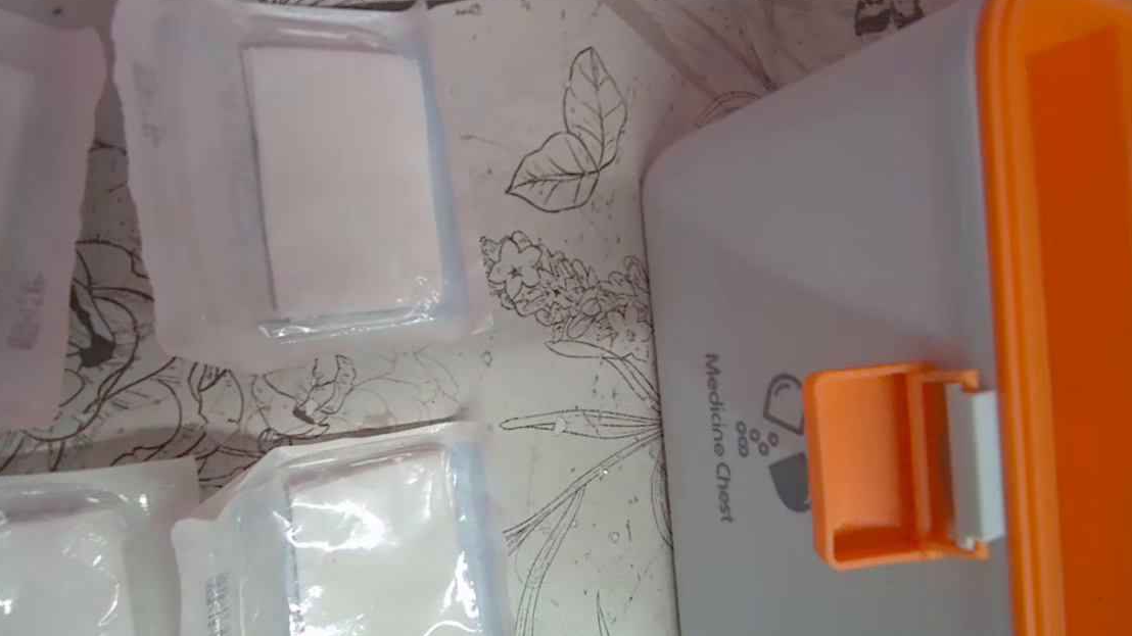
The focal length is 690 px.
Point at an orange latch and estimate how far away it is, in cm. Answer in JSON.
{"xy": [877, 411], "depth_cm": 17.0}
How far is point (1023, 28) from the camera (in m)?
0.174
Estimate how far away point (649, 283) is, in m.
0.269
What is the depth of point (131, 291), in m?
0.183
